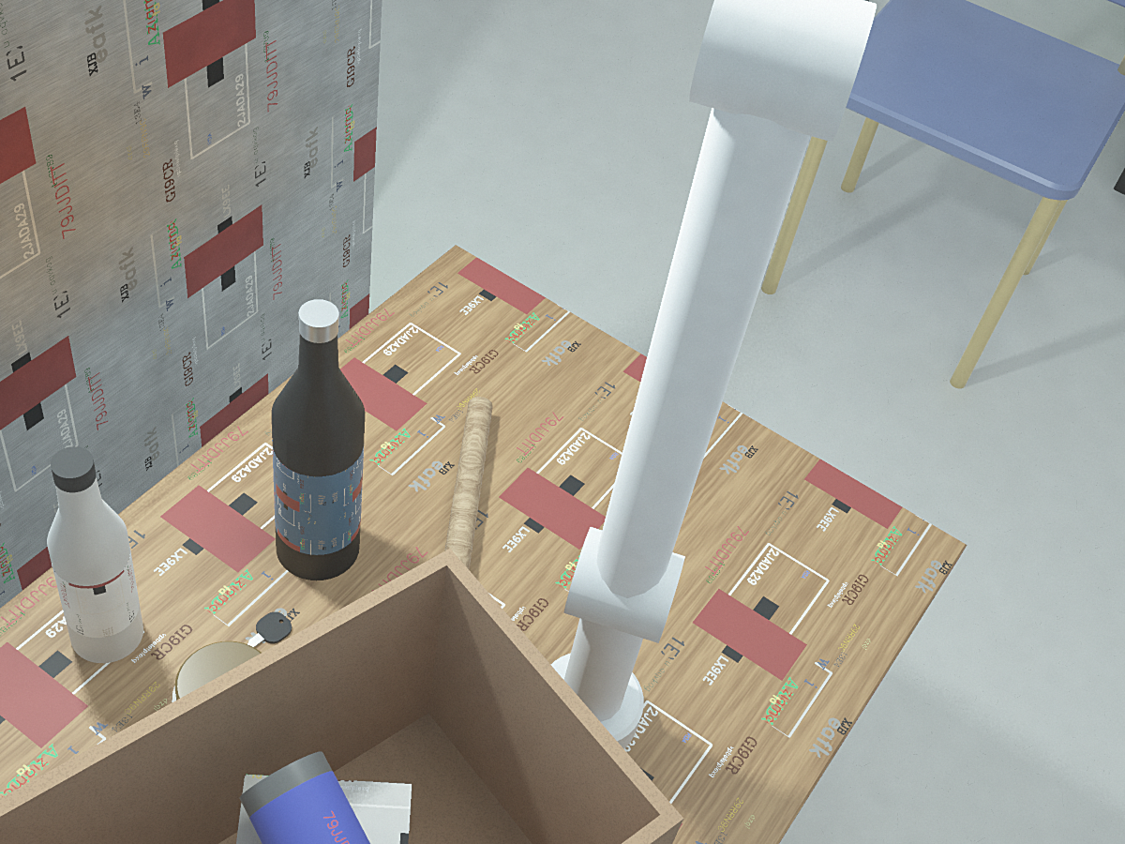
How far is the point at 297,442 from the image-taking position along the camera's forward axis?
1107 mm

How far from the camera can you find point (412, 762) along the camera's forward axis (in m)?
1.140

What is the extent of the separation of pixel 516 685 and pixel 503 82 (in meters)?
2.082

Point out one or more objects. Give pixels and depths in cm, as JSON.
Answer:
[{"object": "key", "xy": [271, 629], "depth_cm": 120.4}]

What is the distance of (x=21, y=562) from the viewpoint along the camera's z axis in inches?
55.38

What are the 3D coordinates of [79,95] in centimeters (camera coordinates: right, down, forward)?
(-39.7, -26.8, 113.4)

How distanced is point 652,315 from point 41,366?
4.486 ft

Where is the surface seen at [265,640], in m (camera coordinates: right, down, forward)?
(-0.257, 0.189, 1.197)

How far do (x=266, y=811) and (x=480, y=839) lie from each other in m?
0.253

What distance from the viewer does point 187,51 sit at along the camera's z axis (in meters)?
1.217

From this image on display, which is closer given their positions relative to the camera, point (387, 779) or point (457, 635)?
point (457, 635)

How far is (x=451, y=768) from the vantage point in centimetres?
114.1

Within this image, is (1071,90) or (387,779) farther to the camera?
(1071,90)

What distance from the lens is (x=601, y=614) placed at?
102.3 cm

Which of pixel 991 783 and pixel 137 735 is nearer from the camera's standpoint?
pixel 137 735

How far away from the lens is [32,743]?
1.110 metres

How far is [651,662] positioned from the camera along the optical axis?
48.74 inches

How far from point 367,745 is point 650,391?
17.69 inches
